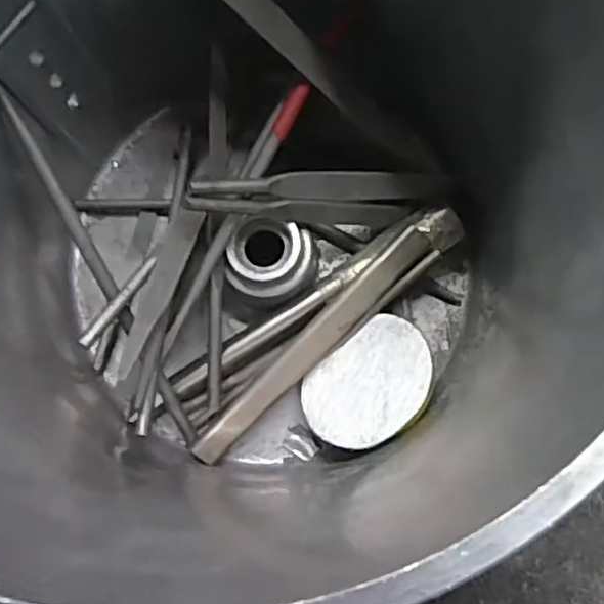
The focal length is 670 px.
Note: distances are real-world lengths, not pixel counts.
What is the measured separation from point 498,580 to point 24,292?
0.668ft

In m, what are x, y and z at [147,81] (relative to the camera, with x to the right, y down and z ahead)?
(-0.056, -0.080, 0.252)

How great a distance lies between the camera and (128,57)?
9.38 inches

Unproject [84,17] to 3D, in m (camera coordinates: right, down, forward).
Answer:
(-0.067, -0.087, 0.213)

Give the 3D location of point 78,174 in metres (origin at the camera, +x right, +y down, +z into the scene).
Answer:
(-0.085, -0.048, 0.260)

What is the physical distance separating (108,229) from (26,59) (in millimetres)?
74

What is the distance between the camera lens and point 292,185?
0.730 feet

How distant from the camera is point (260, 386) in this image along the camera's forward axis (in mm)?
236

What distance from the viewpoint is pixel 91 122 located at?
0.248 meters

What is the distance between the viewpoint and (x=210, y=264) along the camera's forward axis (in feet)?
0.753

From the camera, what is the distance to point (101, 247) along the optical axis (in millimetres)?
264

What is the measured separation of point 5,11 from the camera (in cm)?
18.9

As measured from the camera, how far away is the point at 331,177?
0.226 m

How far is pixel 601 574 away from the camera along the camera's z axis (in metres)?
0.250
